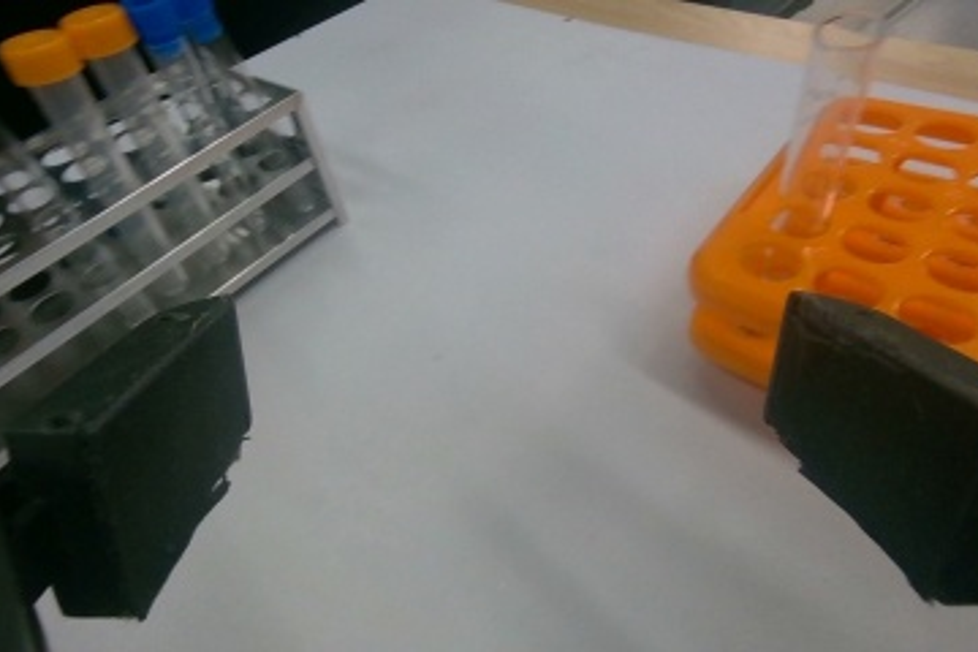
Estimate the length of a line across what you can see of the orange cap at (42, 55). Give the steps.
True span ≈ 2.2 cm
Edge pixels: (10, 72), (68, 43)
Apparent span = √((68 - 10)² + (72 - 43)²) = 65 px
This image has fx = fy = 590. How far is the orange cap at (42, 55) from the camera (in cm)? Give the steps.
Distance from the camera = focal length × true span / apparent span = 590 × 2.2 / 65 = 20.0 cm
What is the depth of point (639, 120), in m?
0.335
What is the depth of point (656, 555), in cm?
17.6
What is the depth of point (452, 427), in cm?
21.8
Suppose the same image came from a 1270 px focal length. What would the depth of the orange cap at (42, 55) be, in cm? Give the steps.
Distance from the camera = focal length × true span / apparent span = 1270 × 2.2 / 65 = 43.0 cm
